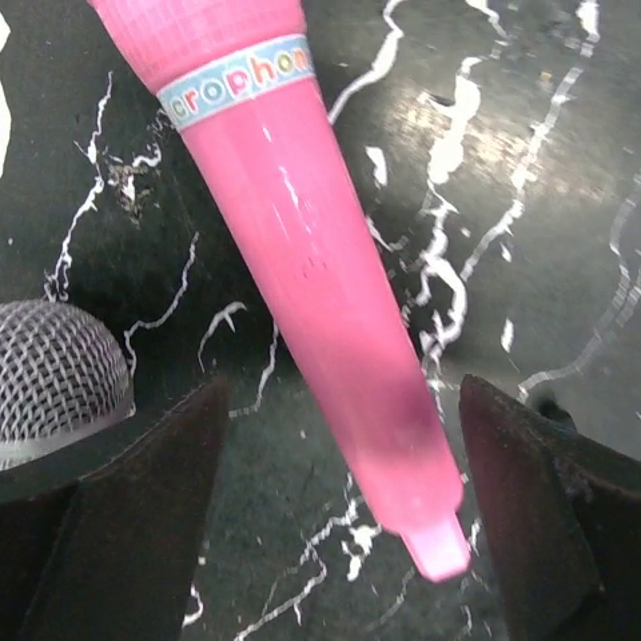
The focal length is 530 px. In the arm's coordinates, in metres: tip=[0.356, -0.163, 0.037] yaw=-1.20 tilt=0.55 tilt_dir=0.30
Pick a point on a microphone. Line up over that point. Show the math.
Microphone: at (223, 63)
Where the gripper would land: (342, 388)
Offset right in the image ≈ -0.025 m
Offset up in the image ≈ 0.082 m
Image right, in the arm's axes = (cos(yaw), sin(yaw)) = (cos(-1.20), sin(-1.20)) = (0.362, -0.932)
Image up, in the arm's axes = (-sin(yaw), cos(yaw)) = (0.932, 0.362)
Move = offset right × image right + offset up × image up = -0.025 × (0.362, -0.932) + 0.082 × (0.932, 0.362) = (0.067, 0.053) m
Goal = tip + move = (0.356, -0.163) + (0.067, 0.053) = (0.423, -0.110) m
Length of the move = √(0.067² + 0.053²) = 0.085 m
Lined up before moving (within 0.02 m)? 0.085 ≥ 0.02, so no
